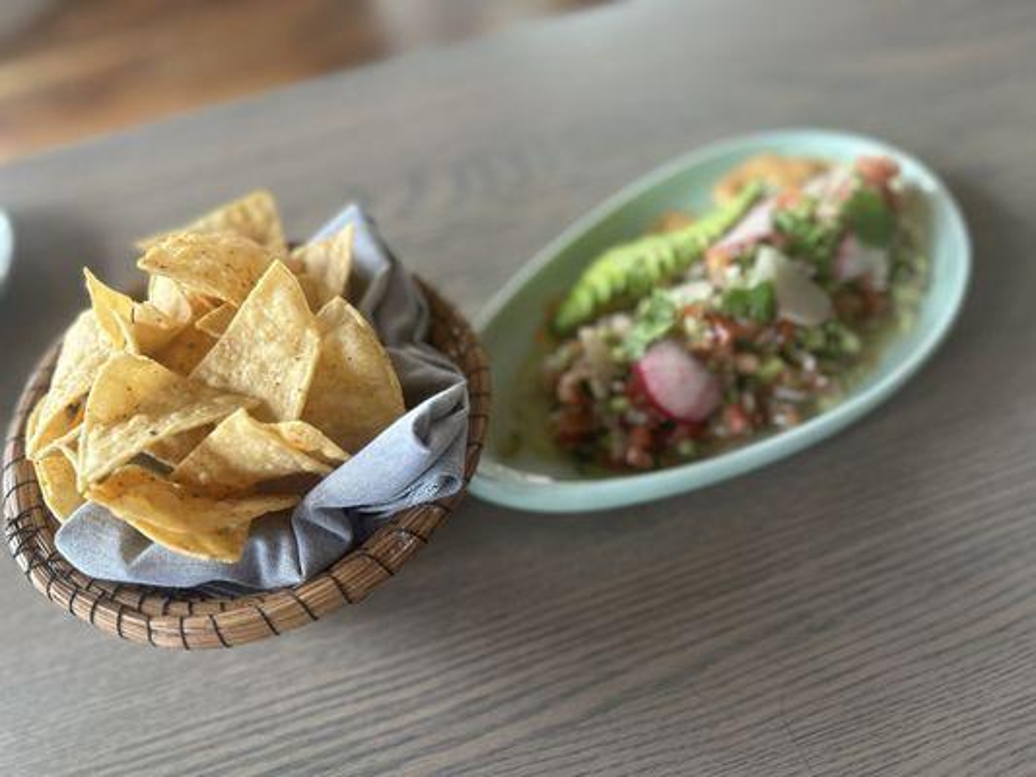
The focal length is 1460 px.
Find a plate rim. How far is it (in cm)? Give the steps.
Position in the image: (747, 453)
Edges: (486, 500), (953, 197)
Size in the image = sqrt((953 - 486)**2 + (500 - 197)**2) = 557 px
Real size ~ 24.2 cm
Distance from the camera = focal length * real size / size in the image = 1460 * 24.2 / 557 = 63.4 cm
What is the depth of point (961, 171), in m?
0.792
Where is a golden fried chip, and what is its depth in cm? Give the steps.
Position in the image: (177, 502)
Edges: (88, 492), (296, 504)
Size in the image = sqrt((296 - 88)**2 + (504 - 492)**2) = 208 px
Real size ~ 7.6 cm
Distance from the camera = focal length * real size / size in the image = 1460 * 7.6 / 208 = 53.3 cm
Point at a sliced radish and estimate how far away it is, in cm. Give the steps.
Position in the image: (677, 383)
Edges: (644, 354), (710, 414)
Size in the image = sqrt((710 - 644)**2 + (414 - 354)**2) = 89 px
Real size ~ 4.0 cm
Distance from the camera = focal length * real size / size in the image = 1460 * 4.0 / 89 = 65.6 cm
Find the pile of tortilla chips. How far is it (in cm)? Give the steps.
Position in the image: (212, 383)
Edges: (53, 511), (348, 274)
Size in the image = sqrt((348 - 53)**2 + (511 - 274)**2) = 378 px
Real size ~ 14.5 cm
Distance from the camera = focal length * real size / size in the image = 1460 * 14.5 / 378 = 56.0 cm
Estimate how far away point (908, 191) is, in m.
0.759
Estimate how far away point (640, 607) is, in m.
0.614
